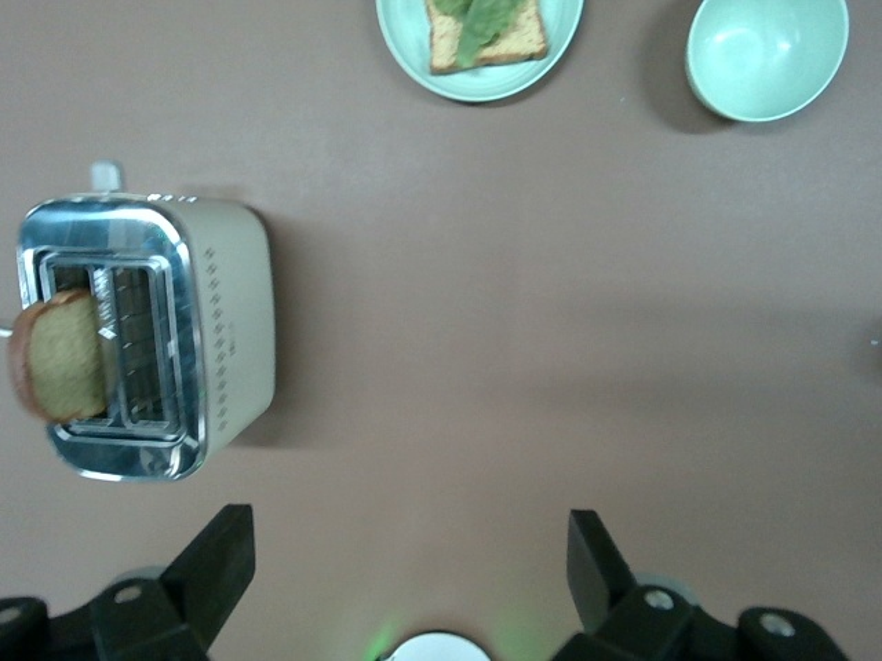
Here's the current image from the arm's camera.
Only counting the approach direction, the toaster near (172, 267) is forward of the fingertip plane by 273 mm.
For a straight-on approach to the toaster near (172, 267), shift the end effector 210 mm left and 94 mm up.
